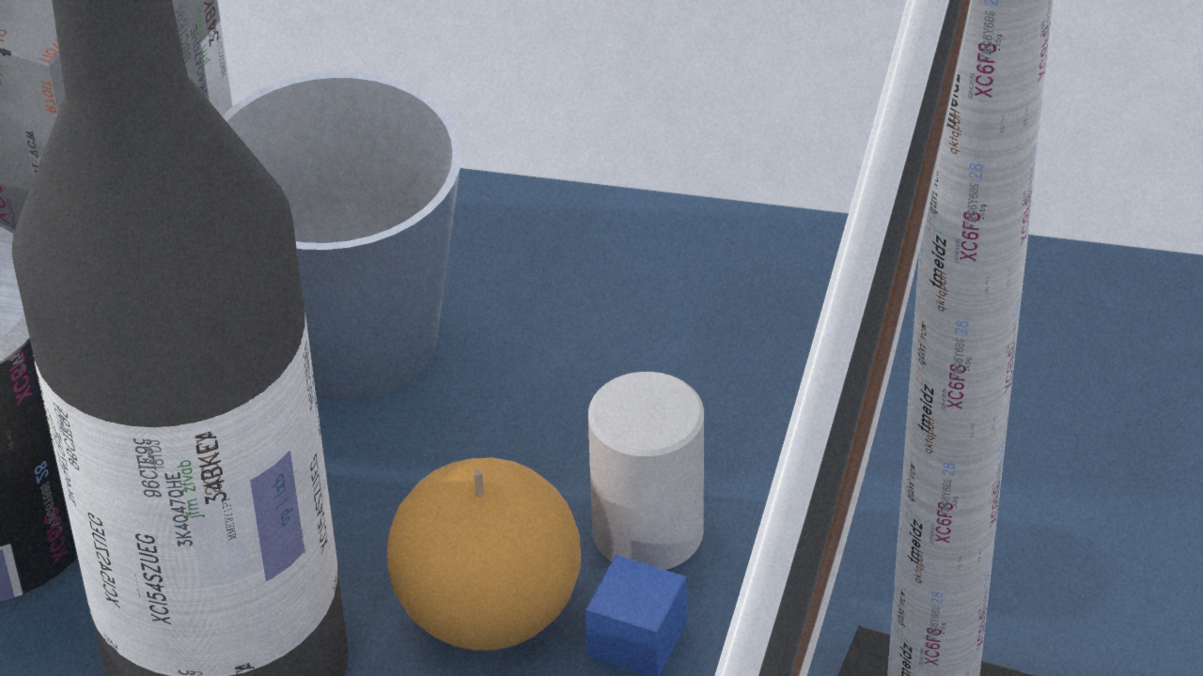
[INFO] camera range gap the cylinder at (x=647, y=468) over the spot at (x=851, y=273): 31 centimeters
[INFO] the cube at (x=635, y=616) z distance from camera: 94 centimeters
[INFO] camera range to the cup at (x=355, y=189): 105 centimeters
